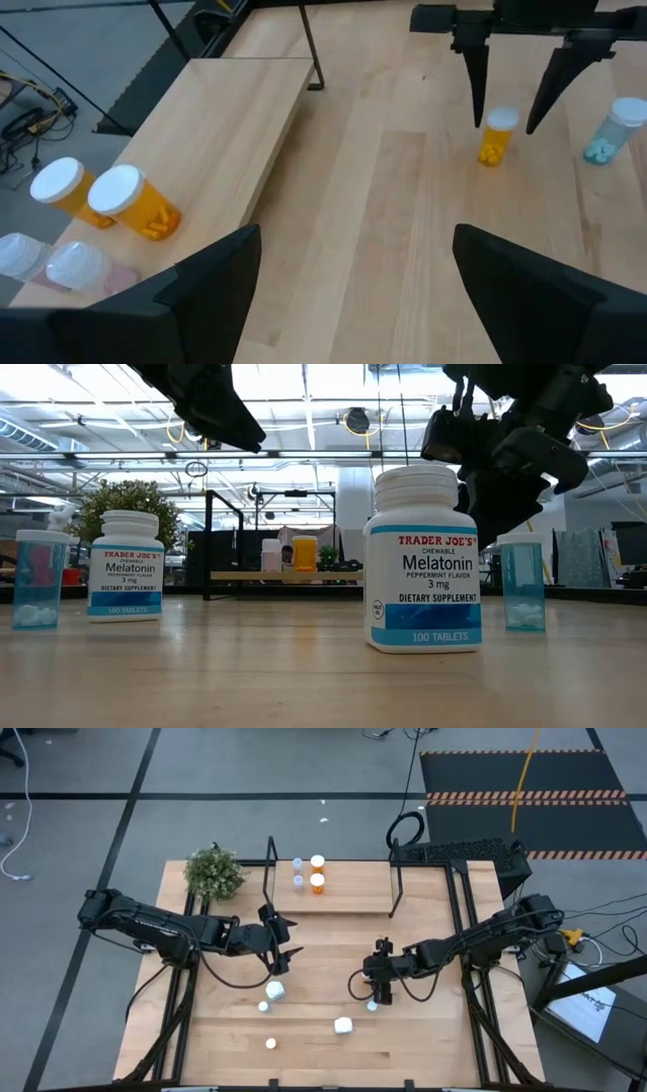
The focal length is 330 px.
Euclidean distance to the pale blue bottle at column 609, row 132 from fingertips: 295 mm
